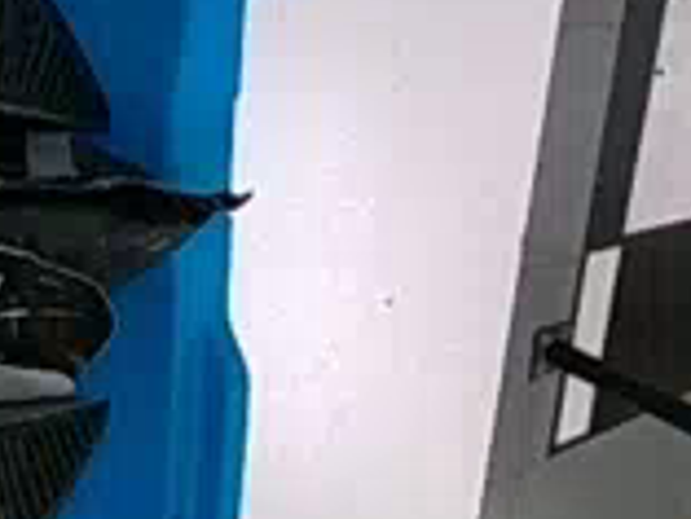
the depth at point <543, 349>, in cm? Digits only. 175.2
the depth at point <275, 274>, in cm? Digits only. 30.0
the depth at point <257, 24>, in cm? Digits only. 26.8
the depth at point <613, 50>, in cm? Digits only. 159.3
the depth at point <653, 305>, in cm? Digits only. 196.1
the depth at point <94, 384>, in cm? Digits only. 21.9
